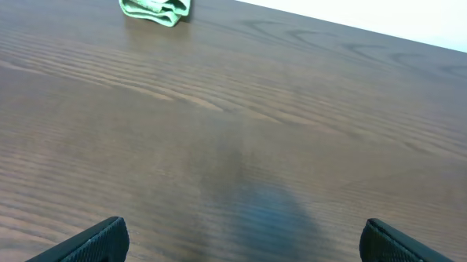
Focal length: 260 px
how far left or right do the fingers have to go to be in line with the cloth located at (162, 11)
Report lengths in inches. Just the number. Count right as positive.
-5.2

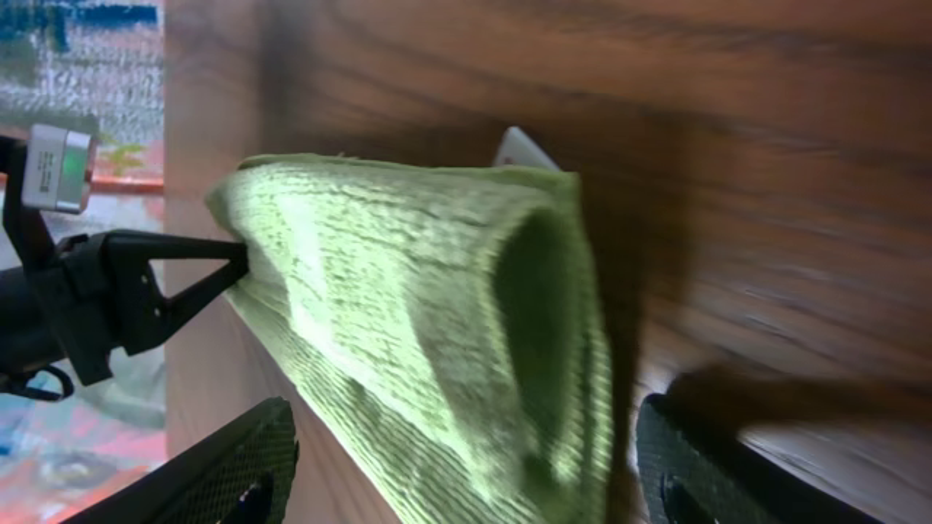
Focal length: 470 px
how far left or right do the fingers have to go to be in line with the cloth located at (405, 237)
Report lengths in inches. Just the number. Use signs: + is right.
-0.5

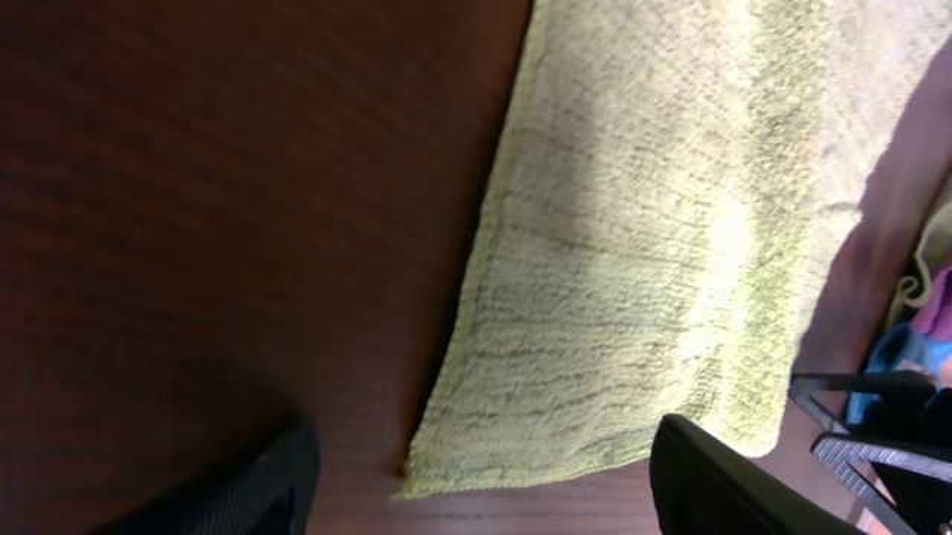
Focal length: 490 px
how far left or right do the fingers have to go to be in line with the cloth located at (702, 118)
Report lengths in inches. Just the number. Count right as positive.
2.8

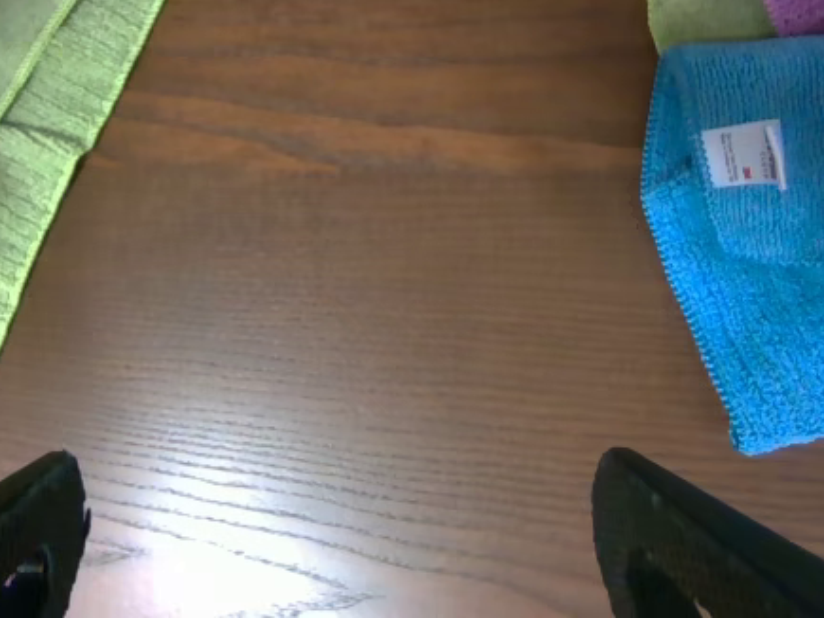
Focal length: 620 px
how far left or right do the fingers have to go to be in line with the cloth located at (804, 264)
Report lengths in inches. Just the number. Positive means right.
6.5

